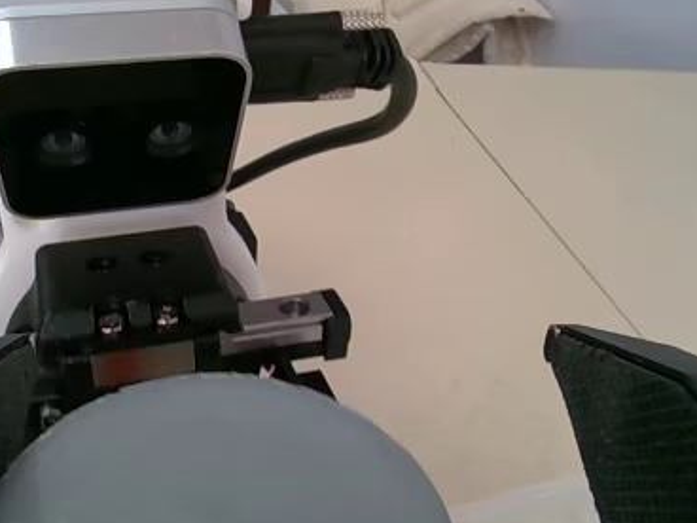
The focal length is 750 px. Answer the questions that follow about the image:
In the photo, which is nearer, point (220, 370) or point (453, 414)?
point (220, 370)

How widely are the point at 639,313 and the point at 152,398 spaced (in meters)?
0.40

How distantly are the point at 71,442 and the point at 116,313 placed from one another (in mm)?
56

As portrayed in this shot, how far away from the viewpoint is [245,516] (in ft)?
0.23

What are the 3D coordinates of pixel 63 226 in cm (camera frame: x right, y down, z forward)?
(-5.4, -0.7, 13.7)

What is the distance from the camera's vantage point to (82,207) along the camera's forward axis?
0.436ft

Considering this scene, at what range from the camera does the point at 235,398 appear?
0.279ft

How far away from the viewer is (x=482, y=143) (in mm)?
590

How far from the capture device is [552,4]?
45.88 inches

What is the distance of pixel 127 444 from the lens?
0.07 meters

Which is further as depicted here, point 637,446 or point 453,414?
point 453,414

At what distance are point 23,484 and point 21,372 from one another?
0.068 ft

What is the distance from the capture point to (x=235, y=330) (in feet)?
0.44

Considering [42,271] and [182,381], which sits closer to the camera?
[182,381]

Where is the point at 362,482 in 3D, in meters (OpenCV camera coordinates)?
(0.001, 0.023, 0.079)

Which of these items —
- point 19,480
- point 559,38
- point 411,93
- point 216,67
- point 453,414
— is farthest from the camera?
point 559,38

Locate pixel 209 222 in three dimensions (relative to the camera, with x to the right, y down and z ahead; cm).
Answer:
(-2.9, -0.8, 15.2)

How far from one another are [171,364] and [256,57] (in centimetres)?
5.8

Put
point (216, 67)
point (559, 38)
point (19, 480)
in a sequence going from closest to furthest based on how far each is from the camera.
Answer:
point (19, 480) < point (216, 67) < point (559, 38)

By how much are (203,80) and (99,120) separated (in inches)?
0.69

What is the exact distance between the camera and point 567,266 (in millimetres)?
464

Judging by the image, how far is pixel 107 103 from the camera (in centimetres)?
11.2

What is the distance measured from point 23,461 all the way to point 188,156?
7.1cm
